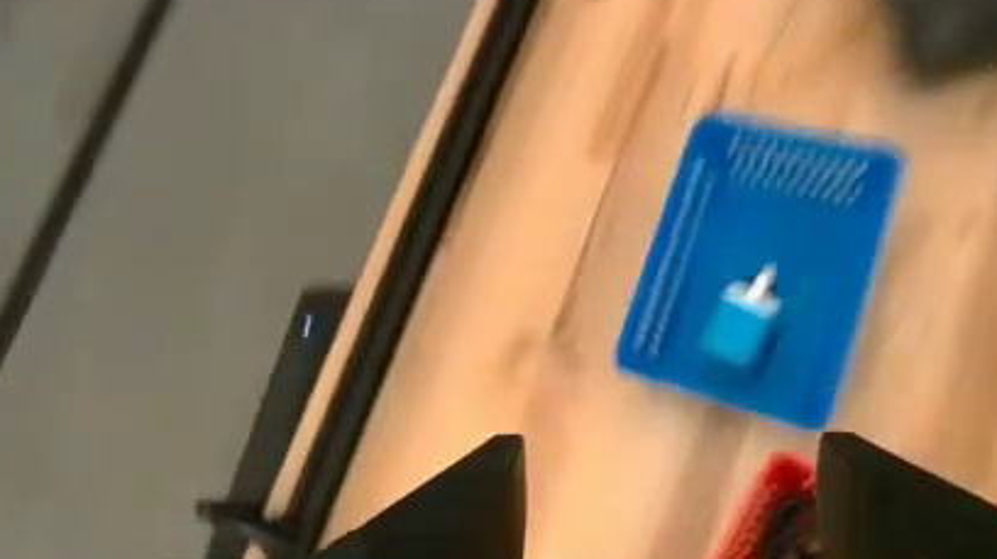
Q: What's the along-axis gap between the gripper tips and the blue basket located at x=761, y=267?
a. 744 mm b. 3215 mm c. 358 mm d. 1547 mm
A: c. 358 mm
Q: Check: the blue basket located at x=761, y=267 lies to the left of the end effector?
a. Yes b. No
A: b. No
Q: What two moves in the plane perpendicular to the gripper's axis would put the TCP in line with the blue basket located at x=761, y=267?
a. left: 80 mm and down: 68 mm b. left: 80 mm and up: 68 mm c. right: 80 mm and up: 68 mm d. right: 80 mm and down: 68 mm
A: d. right: 80 mm and down: 68 mm
